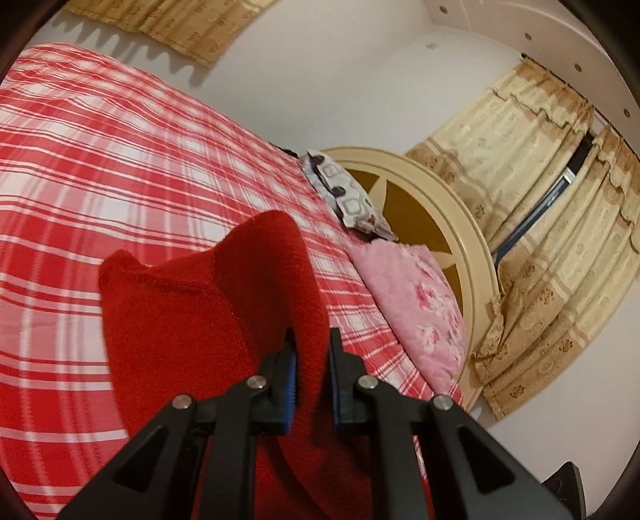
Input: Estimate the distance between the camera and the surface at (397, 206). [feet]
Output: ~4.1ft.
Input: Distance of the surface at (340, 145) from the lens (feet)?
Output: ~5.2ft.
Input: Check whether the distance from the camera to the surface at (458, 253) is below 2ft. Yes or no?
Output: No.
Input: Which is nearer to us in this shot, the surface at (371, 228) or the surface at (257, 97)?
Output: The surface at (371, 228).
